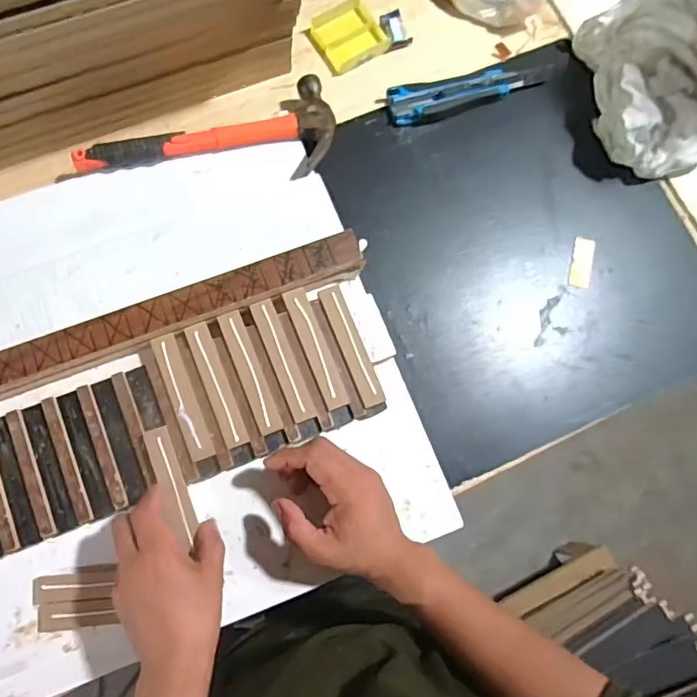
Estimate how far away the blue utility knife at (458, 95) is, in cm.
56.2
